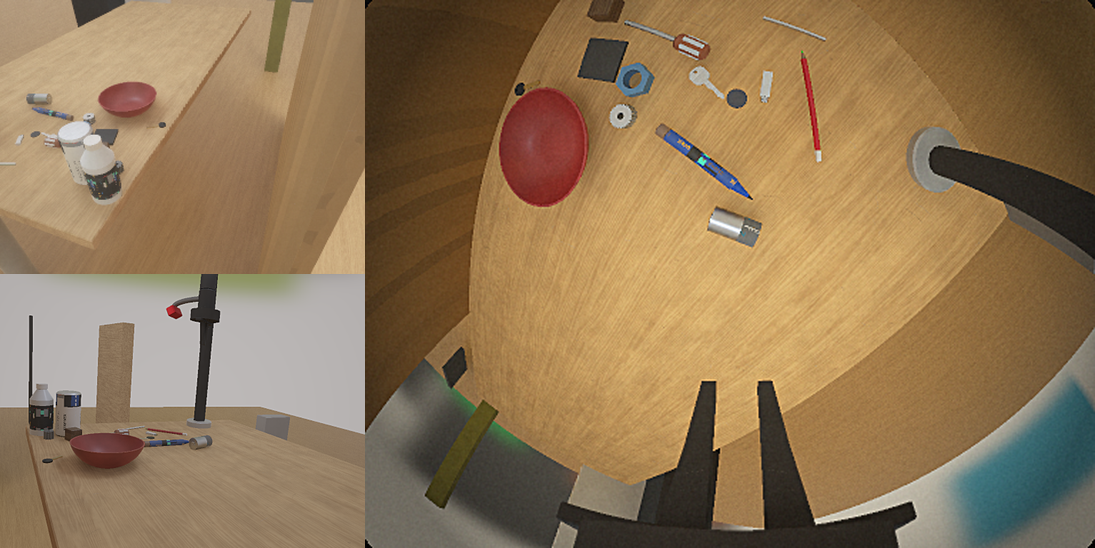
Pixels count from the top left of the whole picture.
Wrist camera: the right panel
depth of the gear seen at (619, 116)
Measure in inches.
11.4 inches

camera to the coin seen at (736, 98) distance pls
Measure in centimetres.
28.4 centimetres

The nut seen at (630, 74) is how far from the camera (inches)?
10.5 inches

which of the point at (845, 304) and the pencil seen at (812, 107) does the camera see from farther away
The point at (845, 304)

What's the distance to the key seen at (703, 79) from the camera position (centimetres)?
27.3 centimetres

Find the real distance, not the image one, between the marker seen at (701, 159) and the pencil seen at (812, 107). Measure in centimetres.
14.6 centimetres

